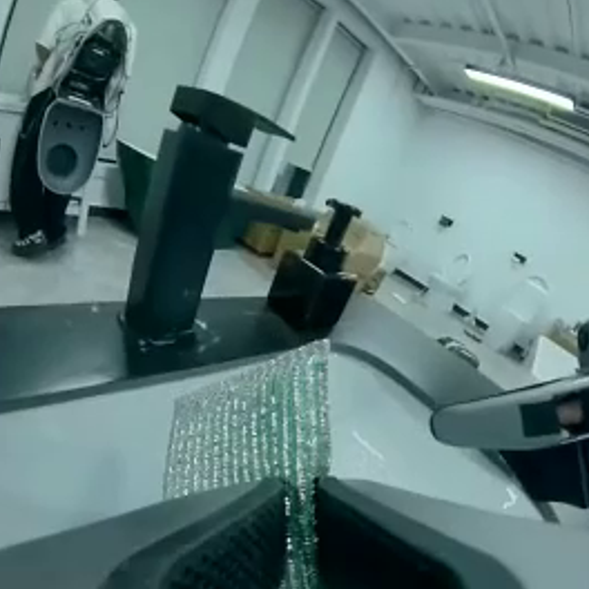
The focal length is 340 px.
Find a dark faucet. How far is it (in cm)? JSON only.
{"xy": [190, 204], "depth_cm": 20.1}
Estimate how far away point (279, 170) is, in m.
3.65
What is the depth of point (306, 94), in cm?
309.8
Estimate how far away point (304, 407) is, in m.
0.12
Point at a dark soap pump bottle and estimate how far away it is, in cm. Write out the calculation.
Pixel: (309, 295)
Opposite edges: (295, 252), (355, 282)
Apparent size = sqrt((355 - 295)^2 + (282 - 252)^2) = 67 px
Real size ≈ 7.2 cm
Depth = focal length * real size / apparent size = 340 * 7.2 / 67 = 36.5 cm
